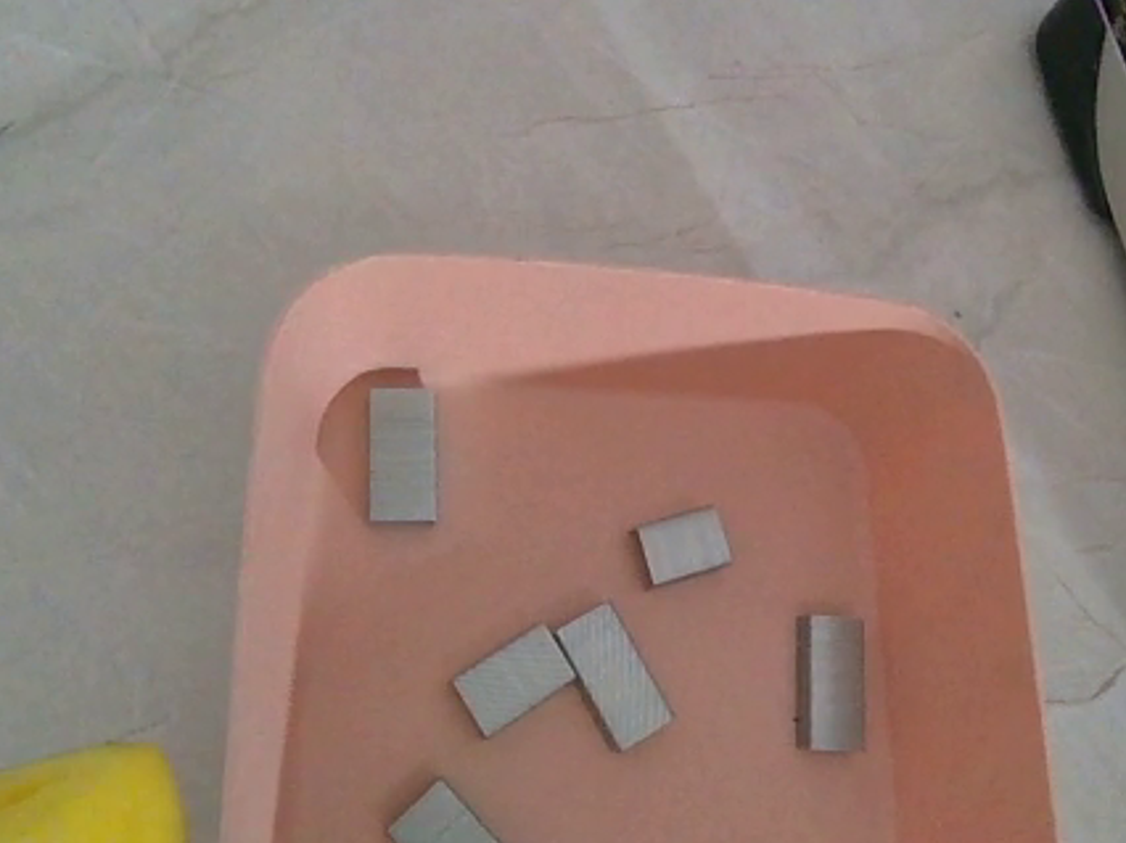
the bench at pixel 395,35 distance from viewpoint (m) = 0.226
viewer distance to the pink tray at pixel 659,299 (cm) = 18.6
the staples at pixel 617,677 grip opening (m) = 0.012
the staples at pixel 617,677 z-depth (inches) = 7.7
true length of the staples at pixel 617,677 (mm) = 26
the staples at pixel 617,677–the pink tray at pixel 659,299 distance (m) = 0.071
